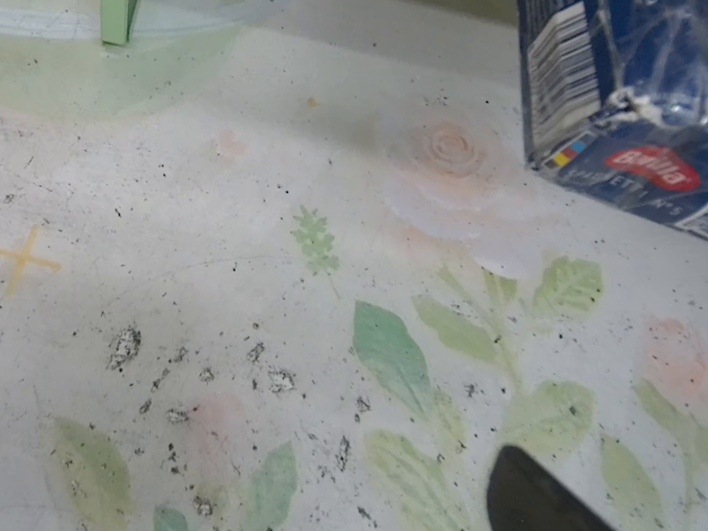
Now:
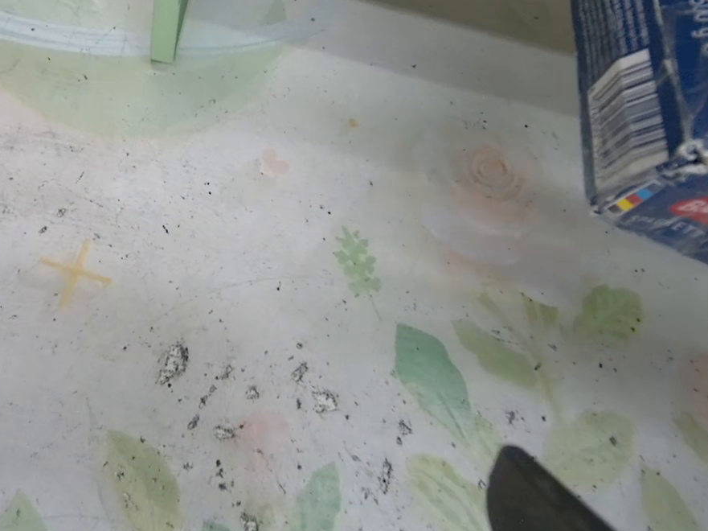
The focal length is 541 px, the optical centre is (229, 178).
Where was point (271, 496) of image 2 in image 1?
[225, 477]
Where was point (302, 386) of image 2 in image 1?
[258, 366]
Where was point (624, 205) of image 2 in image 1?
[560, 159]
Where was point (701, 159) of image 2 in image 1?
[631, 106]
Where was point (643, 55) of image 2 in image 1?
[578, 8]
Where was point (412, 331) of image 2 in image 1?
[371, 308]
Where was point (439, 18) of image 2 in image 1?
out of view
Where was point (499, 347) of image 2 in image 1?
[459, 321]
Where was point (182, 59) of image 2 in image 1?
[136, 41]
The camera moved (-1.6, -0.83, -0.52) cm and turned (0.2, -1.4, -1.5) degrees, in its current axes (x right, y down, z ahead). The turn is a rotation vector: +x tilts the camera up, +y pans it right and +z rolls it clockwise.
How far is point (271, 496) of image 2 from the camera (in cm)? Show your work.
Match in image 1: (225, 477)
Lens distortion: small, but non-square pixels can throw off triangulation
Estimated depth ≈ 21.4 cm
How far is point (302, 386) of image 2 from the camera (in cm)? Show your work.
Match in image 1: (258, 366)
Lens distortion: small, but non-square pixels can throw off triangulation
Estimated depth ≈ 23.7 cm
